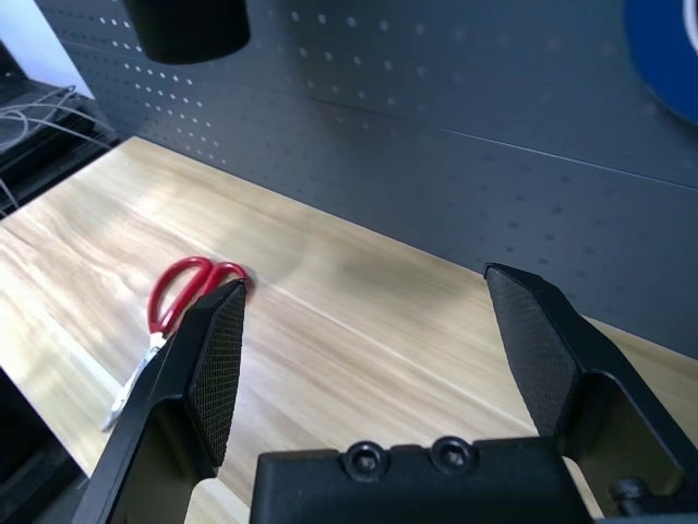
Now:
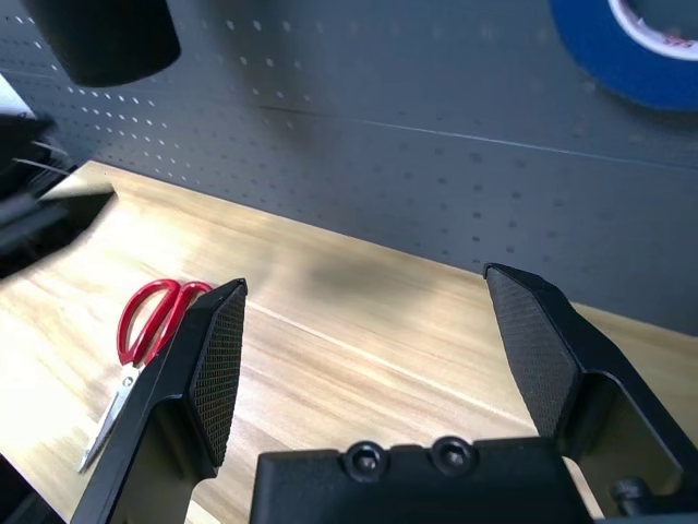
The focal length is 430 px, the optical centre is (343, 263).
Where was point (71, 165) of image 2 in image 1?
[113, 139]
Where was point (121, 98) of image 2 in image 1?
[175, 79]
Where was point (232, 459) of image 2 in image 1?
[251, 436]
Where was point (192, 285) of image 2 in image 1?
[225, 265]
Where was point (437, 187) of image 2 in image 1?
[479, 194]
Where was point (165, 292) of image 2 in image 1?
[197, 269]
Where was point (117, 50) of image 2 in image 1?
[196, 30]
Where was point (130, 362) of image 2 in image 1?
[159, 333]
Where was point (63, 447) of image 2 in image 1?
[89, 404]
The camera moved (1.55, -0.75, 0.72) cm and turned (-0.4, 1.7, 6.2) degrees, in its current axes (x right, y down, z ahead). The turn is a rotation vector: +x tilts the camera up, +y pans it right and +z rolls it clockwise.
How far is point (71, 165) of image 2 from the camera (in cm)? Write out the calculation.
Same point in image 1: (113, 139)
Lens distortion: small
With the camera's turn undone = (113, 139) rotated by (0.4, -1.7, -6.2) degrees = (83, 160)
Parallax in x = 83 - 71 = 12 px
Pixels from centre = 83 - 343 = -260 px
Depth = (focal length * move right - pixels from centre * move ahead) / parallax = (430 * 1.55 - (-260) * 0.72) / 12 = (666.5 - (-187.2)) / 12 = 853.7 / 12 = 71.1 cm
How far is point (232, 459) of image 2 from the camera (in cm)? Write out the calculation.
Same point in image 1: (251, 436)
Lens distortion: small
With the camera's turn undone = (251, 436) rotated by (0.4, -1.7, -6.2) degrees = (257, 443)
Parallax in x = 257 - 232 = 25 px
Pixels from centre = 257 - 343 = -86 px
Depth = (focal length * move right - pixels from centre * move ahead) / parallax = (430 * 1.55 - (-86) * 0.72) / 25 = (666.5 - (-61.92)) / 25 = 728.42 / 25 = 29.1 cm
